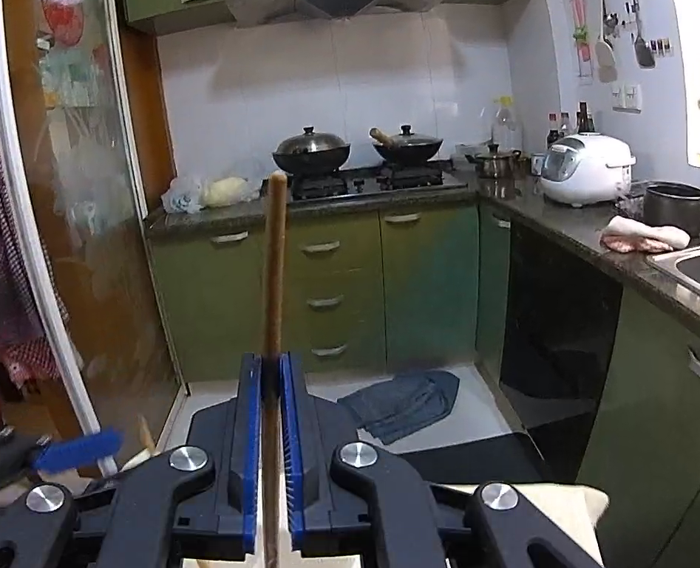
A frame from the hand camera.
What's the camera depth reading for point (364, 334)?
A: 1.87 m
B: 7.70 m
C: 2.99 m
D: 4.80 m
A
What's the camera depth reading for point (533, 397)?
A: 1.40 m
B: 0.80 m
A
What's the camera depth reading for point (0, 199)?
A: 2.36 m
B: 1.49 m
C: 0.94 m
C
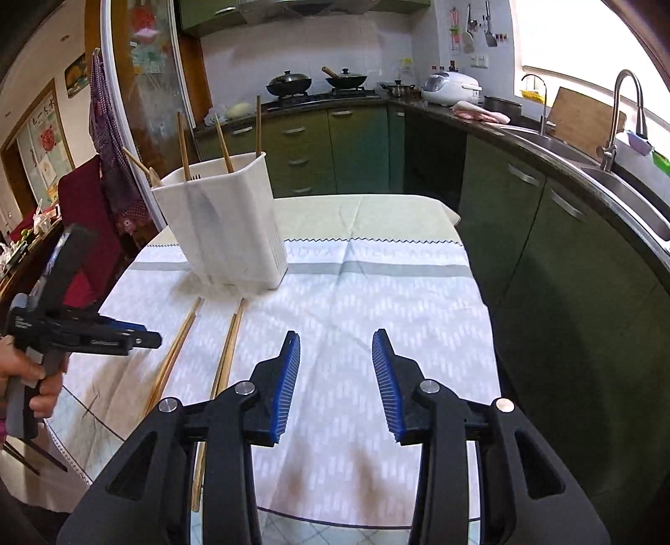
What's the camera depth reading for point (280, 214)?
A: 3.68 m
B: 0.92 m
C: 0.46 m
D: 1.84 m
C
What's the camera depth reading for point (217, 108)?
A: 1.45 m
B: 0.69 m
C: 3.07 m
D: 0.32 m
A
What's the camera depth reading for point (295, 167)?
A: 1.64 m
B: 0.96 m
A
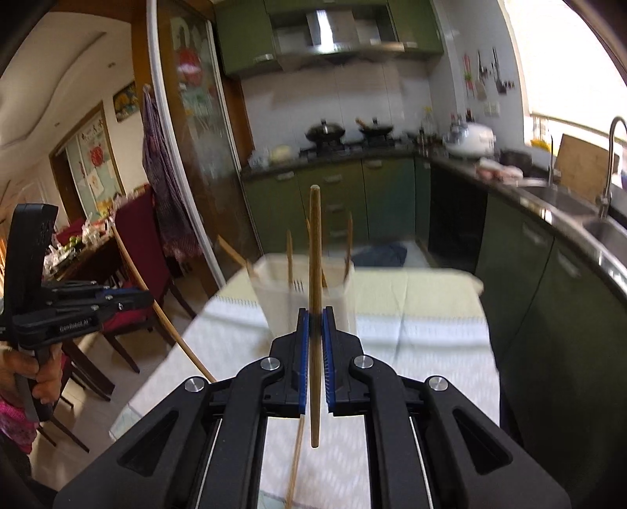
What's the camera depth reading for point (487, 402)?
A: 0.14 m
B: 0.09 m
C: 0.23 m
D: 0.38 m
C
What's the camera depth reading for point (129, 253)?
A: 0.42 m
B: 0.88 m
B
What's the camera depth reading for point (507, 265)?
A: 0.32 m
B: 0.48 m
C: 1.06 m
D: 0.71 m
D
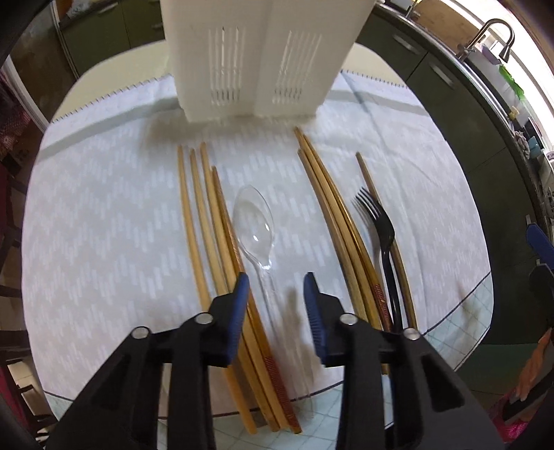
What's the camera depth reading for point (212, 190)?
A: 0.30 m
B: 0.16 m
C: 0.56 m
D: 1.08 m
B
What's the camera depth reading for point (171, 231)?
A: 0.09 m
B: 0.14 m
B
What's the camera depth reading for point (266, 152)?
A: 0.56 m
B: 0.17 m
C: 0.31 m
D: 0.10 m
B
